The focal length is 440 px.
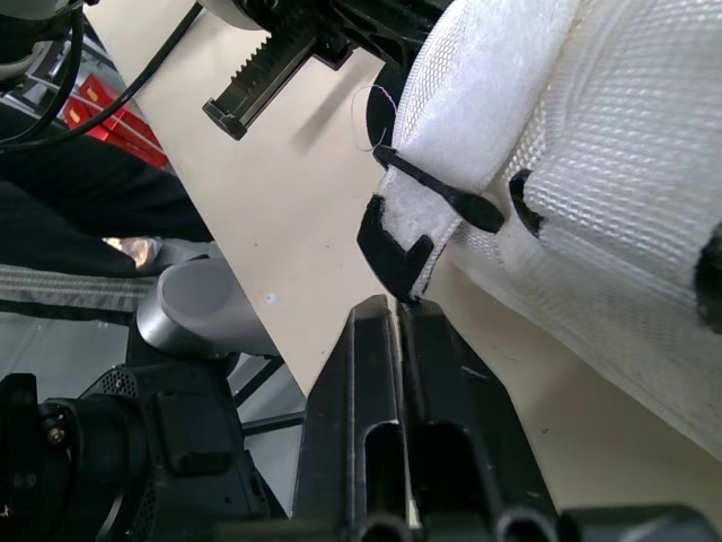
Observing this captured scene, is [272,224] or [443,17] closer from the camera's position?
[443,17]

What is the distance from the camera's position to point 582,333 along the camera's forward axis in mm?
84

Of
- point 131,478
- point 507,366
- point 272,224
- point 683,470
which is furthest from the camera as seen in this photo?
point 131,478

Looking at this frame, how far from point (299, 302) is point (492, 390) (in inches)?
3.91

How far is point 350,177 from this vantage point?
0.16 meters

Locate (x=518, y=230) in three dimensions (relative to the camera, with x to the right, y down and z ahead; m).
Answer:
(0.027, -0.008, 0.074)

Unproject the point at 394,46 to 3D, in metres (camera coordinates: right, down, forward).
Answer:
(0.010, -0.067, 0.126)

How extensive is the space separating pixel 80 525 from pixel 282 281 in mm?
168

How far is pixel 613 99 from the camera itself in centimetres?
6.3

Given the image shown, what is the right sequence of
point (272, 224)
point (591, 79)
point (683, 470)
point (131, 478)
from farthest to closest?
point (131, 478)
point (272, 224)
point (683, 470)
point (591, 79)

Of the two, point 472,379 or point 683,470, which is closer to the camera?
point 472,379

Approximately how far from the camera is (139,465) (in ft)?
0.78

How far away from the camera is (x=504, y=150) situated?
76 mm

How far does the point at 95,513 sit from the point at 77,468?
2.5 centimetres

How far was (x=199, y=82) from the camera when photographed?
0.758 feet

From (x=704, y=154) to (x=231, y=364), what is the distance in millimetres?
349

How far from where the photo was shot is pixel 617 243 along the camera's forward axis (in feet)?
0.20

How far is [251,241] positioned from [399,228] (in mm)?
103

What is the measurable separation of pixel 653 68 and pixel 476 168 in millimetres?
30

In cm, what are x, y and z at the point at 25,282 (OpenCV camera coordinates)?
(-51.8, 0.6, 67.4)

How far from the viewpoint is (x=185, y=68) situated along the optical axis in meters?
0.24

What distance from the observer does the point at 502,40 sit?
0.253 feet

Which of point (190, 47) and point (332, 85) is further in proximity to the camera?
point (190, 47)
